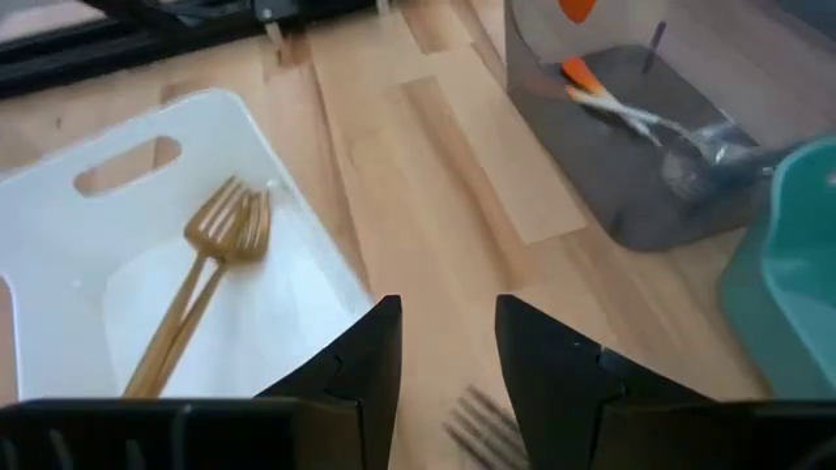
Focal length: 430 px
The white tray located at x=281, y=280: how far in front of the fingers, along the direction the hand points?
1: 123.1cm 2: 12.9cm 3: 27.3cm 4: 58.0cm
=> 2
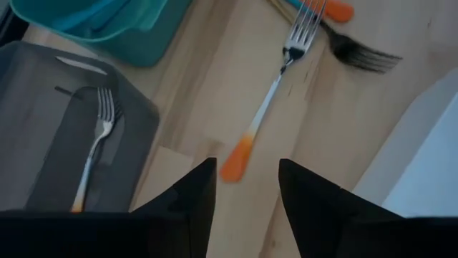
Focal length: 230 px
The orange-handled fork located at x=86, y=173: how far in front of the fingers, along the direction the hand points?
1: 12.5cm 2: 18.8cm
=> 1
